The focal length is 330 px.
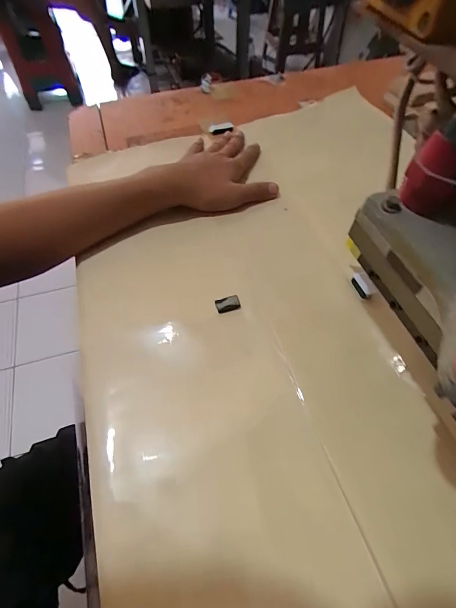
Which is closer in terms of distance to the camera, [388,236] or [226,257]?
[388,236]

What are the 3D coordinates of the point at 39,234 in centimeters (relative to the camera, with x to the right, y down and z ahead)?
(-19.0, -7.1, 32.9)

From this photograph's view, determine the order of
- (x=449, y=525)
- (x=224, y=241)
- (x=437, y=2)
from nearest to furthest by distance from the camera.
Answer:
(x=437, y=2)
(x=449, y=525)
(x=224, y=241)

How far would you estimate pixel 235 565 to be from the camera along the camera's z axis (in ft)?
0.700

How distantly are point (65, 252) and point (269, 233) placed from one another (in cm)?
23.4

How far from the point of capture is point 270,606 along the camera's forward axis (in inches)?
7.87

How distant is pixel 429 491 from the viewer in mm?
218

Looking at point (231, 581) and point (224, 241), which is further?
point (224, 241)

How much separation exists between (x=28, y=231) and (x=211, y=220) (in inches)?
7.42

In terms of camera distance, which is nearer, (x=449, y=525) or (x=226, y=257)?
(x=449, y=525)

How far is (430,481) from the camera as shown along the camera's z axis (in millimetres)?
221

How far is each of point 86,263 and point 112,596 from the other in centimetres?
28.0

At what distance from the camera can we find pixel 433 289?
0.181 meters

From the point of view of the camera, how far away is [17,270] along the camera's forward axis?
0.337 metres

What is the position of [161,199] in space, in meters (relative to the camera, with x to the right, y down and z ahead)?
(-0.068, -0.107, 0.334)

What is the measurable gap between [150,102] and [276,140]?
0.802 feet

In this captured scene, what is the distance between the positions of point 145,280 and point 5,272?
0.141 metres

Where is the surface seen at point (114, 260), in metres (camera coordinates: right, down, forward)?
(-0.125, -0.047, 0.359)

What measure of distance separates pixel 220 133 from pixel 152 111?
0.647ft

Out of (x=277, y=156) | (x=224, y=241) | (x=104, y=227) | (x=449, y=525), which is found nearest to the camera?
(x=449, y=525)

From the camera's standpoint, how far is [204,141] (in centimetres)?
45.9

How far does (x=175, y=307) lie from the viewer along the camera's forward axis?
1.360ft

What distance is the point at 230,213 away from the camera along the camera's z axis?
38.0 centimetres
